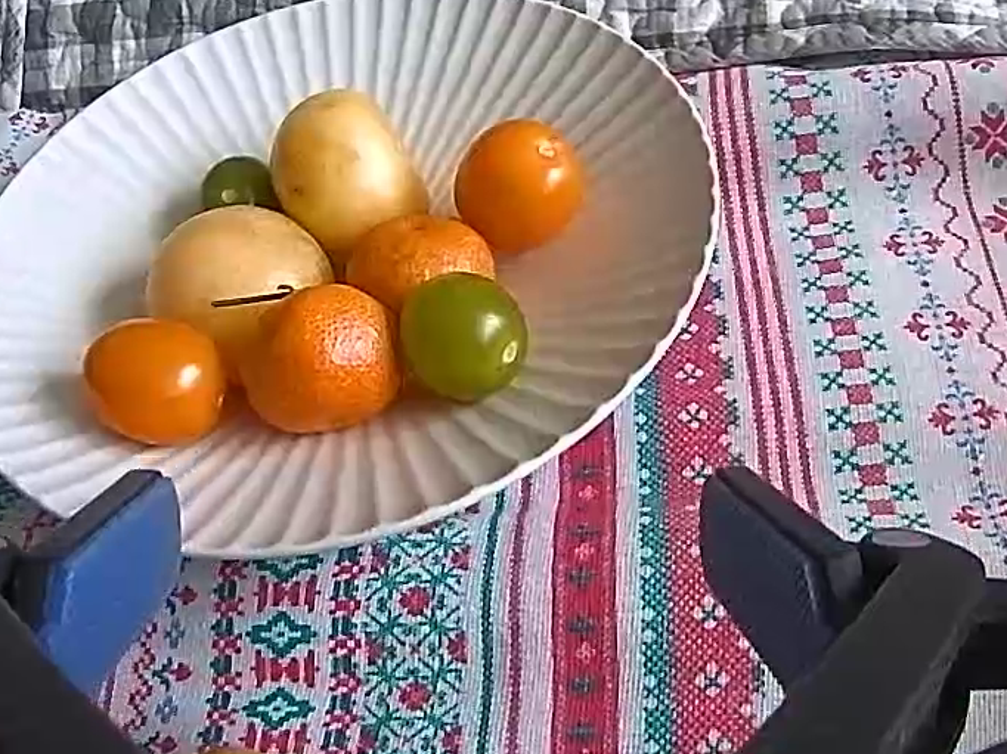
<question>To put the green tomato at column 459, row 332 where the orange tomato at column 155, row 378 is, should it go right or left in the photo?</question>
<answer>left</answer>
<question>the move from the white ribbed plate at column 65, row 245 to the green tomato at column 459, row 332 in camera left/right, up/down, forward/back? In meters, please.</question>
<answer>right: 0.116 meters / down: 0.018 meters / back: 0.073 meters</answer>
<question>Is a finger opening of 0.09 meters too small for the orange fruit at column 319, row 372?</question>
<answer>no</answer>
